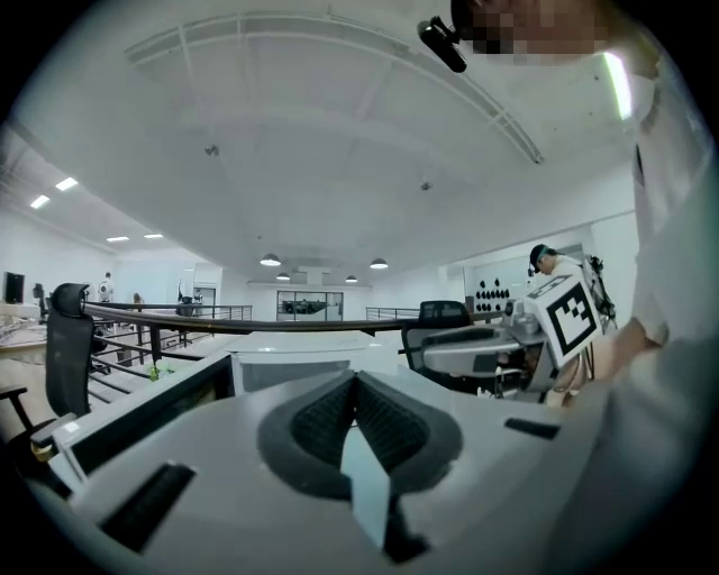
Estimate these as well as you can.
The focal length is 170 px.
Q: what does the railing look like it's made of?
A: the railing looks like it's made of dark metal.
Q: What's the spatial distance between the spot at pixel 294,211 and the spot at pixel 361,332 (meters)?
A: 3.84 m
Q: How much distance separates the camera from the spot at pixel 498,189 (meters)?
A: 2.42 m
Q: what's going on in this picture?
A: a fisheye view from a gripper shows a bright white room with railings, black office chairs, a person close by on the right and another further back wearing a dark cap.
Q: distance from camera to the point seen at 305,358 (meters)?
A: 0.39 m
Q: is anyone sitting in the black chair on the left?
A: no, the chair on the left is empty.
